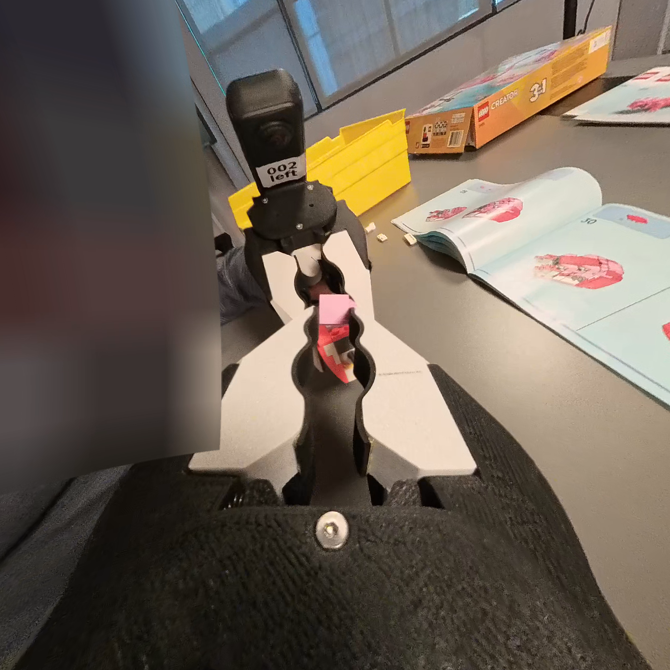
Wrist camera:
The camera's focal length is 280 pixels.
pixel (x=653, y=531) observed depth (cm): 10.9
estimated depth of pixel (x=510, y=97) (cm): 43.6
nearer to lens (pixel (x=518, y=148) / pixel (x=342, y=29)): pixel (x=518, y=148)
